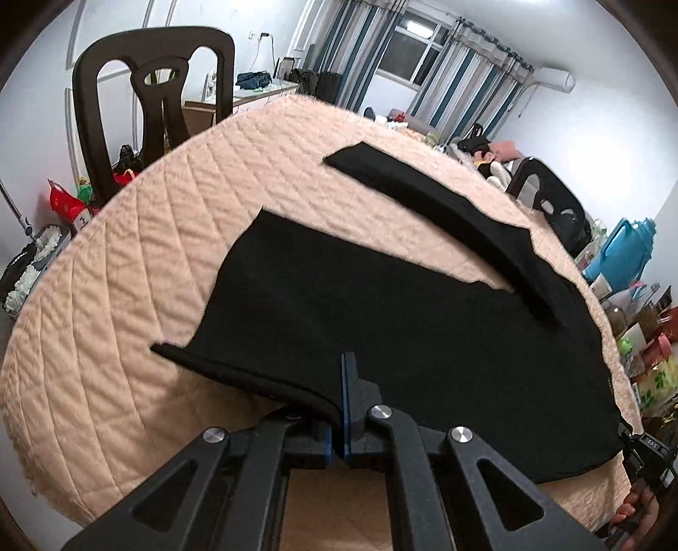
What's the z-distance of point x=543, y=230 from the camera, in inches? Use a full sentence. The distance between the lens and point x=543, y=230 is 23.0 inches.
what is the distance from camera to point x=497, y=171 minus the distance to point x=123, y=333
In inches, please. Use a full sentence. With point x=123, y=333 set to zero depth, point x=497, y=171 sits at 75.9 inches.
How far off is point x=488, y=196 from whoever took this picture, in inches? Use a full sentence. The camera depth at point x=488, y=196 is 19.9 inches.
